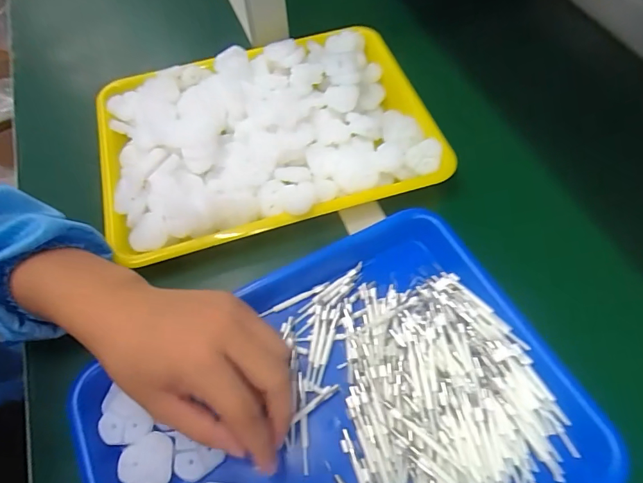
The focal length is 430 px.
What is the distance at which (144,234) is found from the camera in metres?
0.39

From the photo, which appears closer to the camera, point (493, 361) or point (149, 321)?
point (149, 321)

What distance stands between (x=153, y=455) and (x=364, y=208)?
0.26 metres

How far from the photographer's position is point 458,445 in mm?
290

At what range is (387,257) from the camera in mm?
384

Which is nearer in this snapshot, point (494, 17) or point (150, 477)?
point (150, 477)

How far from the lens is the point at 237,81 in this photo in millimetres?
457

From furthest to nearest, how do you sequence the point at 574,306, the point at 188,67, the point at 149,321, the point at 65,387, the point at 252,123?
the point at 574,306 → the point at 188,67 → the point at 252,123 → the point at 65,387 → the point at 149,321

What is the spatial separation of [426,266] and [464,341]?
0.238 ft

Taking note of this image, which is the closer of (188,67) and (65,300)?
(65,300)

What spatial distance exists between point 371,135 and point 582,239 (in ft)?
1.25

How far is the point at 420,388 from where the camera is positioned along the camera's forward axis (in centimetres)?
30.5

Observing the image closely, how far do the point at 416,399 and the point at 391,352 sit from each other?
4.3 centimetres

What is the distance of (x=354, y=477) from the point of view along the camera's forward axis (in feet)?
0.99

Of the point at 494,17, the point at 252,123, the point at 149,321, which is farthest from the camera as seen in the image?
the point at 494,17

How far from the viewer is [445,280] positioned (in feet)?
1.21

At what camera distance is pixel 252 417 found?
269 millimetres

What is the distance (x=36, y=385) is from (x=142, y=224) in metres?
0.15

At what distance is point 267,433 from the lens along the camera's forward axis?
27.5 centimetres

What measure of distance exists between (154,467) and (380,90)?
1.358 feet

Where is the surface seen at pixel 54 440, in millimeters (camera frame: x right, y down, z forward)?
(-216, 161, 348)

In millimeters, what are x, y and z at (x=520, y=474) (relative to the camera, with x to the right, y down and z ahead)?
(135, 158, 292)

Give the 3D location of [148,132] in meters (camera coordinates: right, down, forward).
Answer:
(-0.172, -0.108, 0.429)
